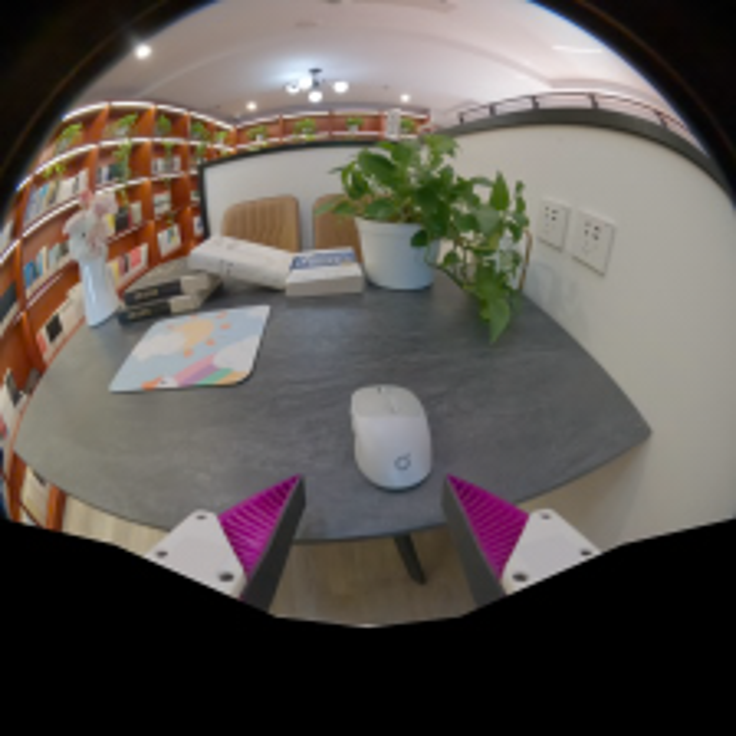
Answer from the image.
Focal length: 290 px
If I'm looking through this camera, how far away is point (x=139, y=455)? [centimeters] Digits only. 21.5
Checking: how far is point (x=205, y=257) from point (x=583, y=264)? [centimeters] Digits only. 67.5
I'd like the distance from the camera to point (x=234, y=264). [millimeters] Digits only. 470
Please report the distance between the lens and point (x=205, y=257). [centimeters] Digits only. 45.1
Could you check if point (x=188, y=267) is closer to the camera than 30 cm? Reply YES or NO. NO.
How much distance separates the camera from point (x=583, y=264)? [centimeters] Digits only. 35.5
